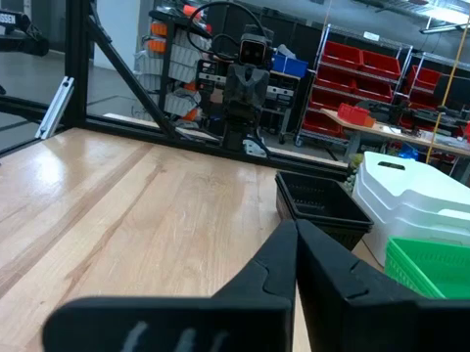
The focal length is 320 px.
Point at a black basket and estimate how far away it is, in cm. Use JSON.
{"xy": [314, 199], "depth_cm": 54.6}
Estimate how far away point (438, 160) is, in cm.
306.2
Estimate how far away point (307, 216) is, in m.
0.398
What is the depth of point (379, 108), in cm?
335.0
